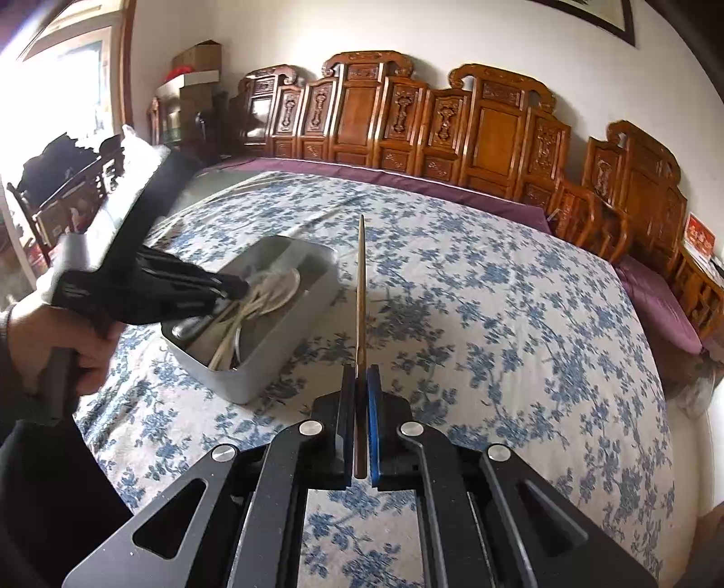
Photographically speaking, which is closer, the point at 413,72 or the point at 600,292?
the point at 600,292

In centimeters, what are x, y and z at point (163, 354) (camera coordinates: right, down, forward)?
(-23.2, 5.8, 26.5)

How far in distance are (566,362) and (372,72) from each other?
1.501 m

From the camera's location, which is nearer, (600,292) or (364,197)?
(600,292)

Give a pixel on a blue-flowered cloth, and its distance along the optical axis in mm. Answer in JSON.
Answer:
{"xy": [497, 317], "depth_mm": 341}

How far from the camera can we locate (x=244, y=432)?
0.699 feet

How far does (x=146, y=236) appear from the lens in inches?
4.69

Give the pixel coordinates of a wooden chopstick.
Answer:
(360, 290)

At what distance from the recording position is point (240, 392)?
22.1 centimetres

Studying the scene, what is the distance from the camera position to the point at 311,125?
4.360 ft

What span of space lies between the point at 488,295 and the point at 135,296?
402mm

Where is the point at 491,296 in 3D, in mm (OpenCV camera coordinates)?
(189, -13, 373)

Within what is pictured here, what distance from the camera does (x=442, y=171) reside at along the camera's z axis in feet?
3.830

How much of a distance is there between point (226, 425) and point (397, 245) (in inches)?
14.69

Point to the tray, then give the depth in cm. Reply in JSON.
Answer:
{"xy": [267, 362], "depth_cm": 23.6}

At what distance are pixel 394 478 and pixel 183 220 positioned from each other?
0.667m

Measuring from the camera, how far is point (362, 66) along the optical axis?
3.473 feet

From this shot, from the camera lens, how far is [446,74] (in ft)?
3.148

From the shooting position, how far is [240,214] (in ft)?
1.808

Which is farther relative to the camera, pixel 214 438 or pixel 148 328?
pixel 148 328

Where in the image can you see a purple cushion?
(655, 303)
